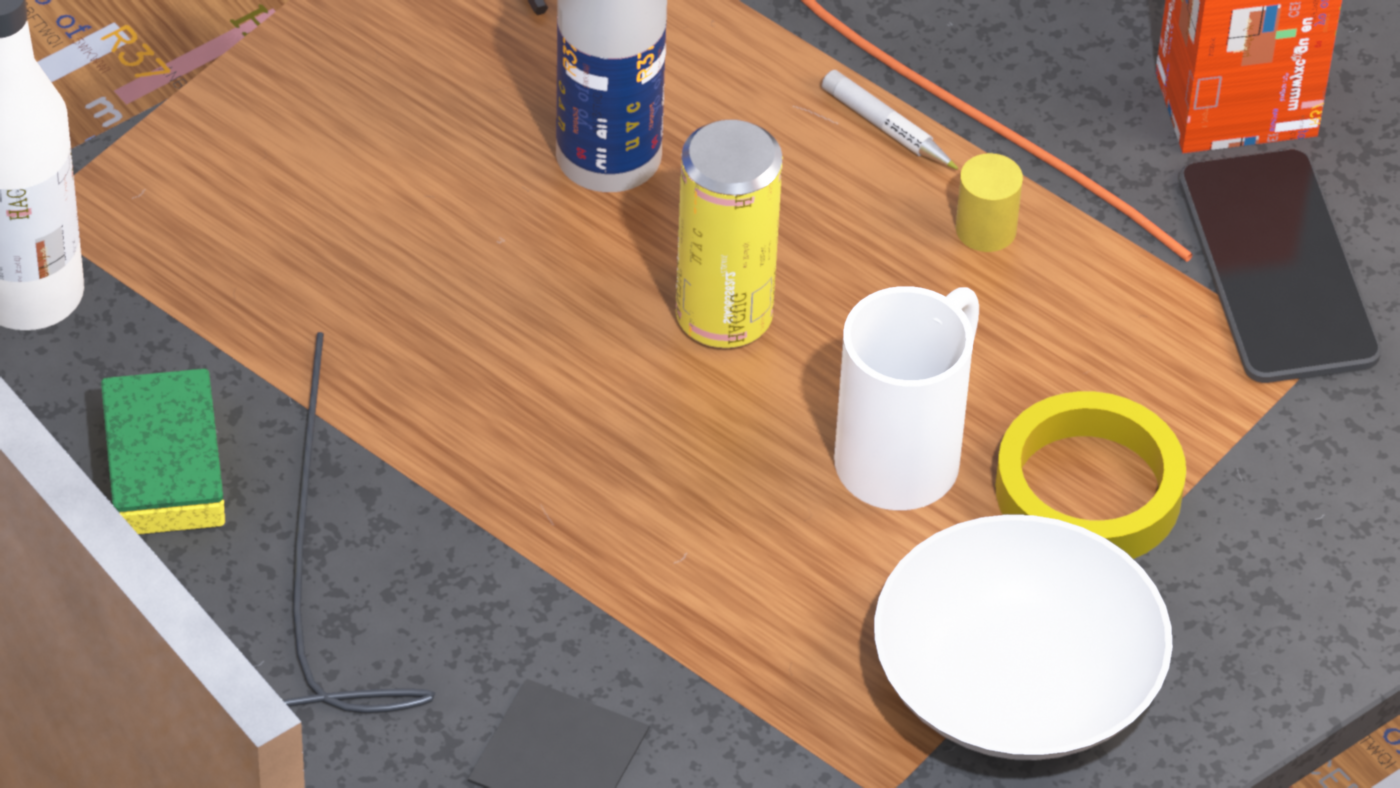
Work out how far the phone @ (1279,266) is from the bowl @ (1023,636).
Looks like 0.29 meters.

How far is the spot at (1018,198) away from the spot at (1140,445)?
It comes to 0.17 meters.

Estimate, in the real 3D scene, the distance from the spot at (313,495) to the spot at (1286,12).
~0.59 meters

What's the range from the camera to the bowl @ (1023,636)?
Depth: 2.68 meters.

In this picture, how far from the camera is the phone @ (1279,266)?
2.84 meters, roughly.

